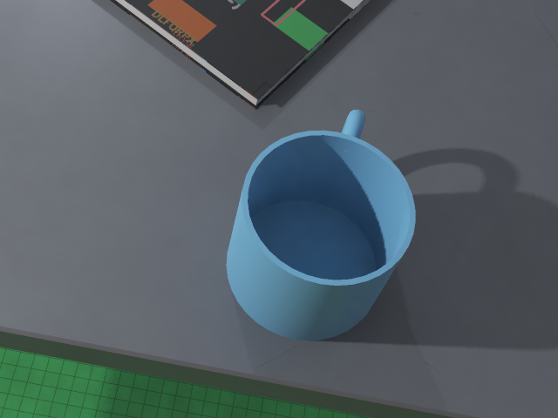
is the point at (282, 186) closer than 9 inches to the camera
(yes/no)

no

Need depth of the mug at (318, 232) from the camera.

21.5 inches

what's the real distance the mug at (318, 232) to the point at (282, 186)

1.4 inches

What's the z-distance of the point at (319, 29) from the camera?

24.1 inches

